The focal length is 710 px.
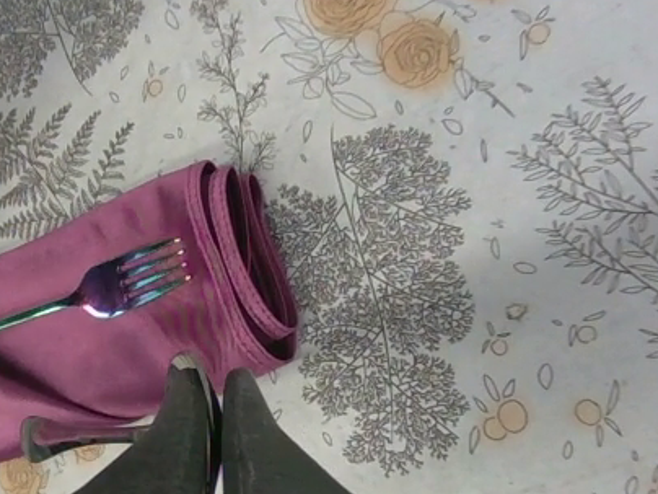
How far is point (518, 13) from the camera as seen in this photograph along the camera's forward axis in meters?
0.280

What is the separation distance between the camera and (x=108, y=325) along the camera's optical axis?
0.287 metres

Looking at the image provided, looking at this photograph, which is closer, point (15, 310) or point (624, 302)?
point (624, 302)

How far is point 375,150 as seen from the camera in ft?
0.934

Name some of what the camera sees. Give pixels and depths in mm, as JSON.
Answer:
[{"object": "handle", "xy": [77, 431], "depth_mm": 281}]

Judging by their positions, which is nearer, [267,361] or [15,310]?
[267,361]

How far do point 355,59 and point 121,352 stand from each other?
0.153 m

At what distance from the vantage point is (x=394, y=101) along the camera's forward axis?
0.939ft

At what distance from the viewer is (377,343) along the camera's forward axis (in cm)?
27.1

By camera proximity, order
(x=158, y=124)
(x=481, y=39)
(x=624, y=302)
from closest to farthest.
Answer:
(x=624, y=302)
(x=481, y=39)
(x=158, y=124)

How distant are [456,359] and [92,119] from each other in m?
0.195

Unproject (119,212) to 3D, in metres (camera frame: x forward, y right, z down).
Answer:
(0.285, -0.087, -0.014)

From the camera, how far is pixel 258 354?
10.21 inches

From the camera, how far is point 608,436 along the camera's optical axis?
24.7 cm

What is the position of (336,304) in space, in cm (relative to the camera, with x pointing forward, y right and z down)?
(27.8, 0.2, 2.2)

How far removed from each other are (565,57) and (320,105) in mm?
91

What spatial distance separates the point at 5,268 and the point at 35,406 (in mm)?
65

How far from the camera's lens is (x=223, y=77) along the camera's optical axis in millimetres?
307
